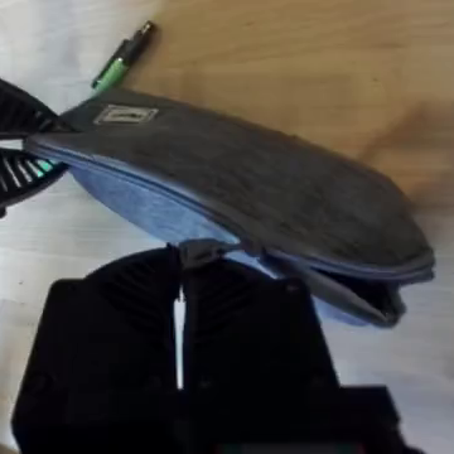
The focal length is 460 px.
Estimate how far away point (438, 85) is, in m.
0.252
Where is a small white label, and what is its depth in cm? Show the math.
Pixel: (116, 114)
Endpoints: (100, 114), (155, 114)
Size in pixels = 155 - 100 = 55 px
Actual size ~ 3.3 cm
Depth = focal length * actual size / size in pixels = 460 * 3.3 / 55 = 27.6 cm
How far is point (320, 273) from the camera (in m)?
0.215
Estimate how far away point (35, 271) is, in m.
0.395
